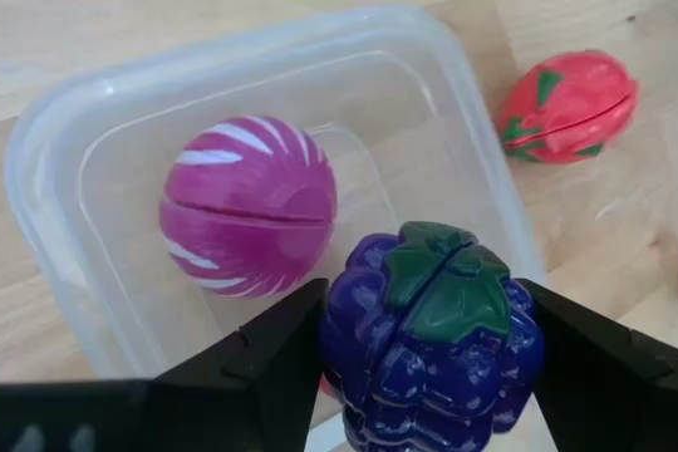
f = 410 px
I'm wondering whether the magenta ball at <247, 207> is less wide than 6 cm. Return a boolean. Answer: true
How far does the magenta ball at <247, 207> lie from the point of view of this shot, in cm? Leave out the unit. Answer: 10.7
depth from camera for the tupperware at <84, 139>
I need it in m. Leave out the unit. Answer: 0.133
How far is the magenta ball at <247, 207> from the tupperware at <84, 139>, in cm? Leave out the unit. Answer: 7.2
